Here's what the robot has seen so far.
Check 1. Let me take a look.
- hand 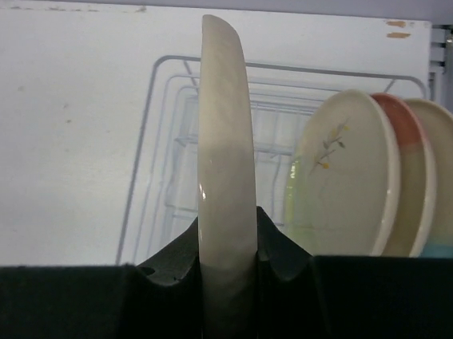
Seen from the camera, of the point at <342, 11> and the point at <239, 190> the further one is the point at <342, 11>.
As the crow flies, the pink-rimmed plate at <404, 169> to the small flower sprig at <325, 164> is 10cm.
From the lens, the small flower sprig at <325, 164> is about 34cm away.
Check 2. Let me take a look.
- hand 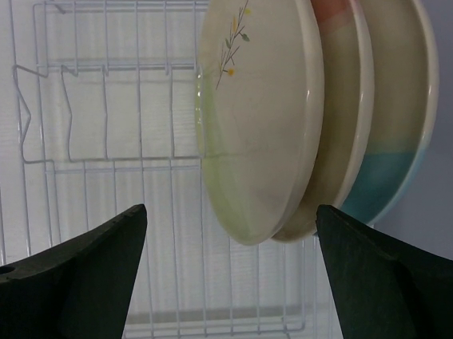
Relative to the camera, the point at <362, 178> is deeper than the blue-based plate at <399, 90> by 3cm.
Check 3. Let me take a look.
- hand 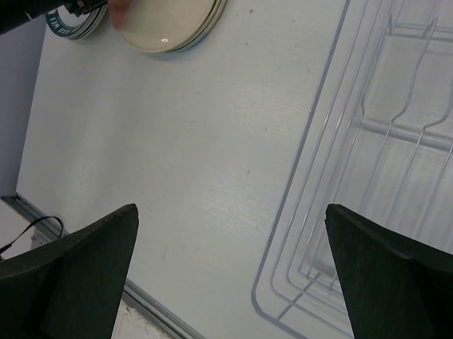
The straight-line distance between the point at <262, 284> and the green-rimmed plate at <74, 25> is 62cm.
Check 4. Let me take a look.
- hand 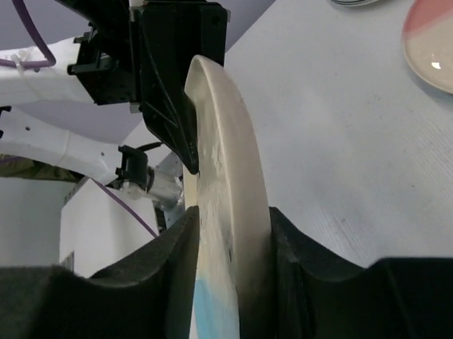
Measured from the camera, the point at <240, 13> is 73cm away.
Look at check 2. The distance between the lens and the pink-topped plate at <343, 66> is 16cm.
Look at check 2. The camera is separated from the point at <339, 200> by 17cm.
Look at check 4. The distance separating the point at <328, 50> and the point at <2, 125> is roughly 53cm.
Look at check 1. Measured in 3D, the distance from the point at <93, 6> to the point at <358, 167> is 50cm.
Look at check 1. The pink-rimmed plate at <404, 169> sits 25cm from the camera.
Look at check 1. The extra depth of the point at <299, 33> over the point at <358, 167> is 19cm.
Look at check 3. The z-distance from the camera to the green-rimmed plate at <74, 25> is 64cm.
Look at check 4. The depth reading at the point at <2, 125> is 45cm.
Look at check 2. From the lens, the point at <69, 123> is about 34cm away.
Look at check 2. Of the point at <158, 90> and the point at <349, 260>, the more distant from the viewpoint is the point at <158, 90>.
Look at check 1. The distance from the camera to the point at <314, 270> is 3cm.
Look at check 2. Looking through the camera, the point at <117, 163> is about 35cm away.
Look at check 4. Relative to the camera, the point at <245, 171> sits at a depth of 12cm.
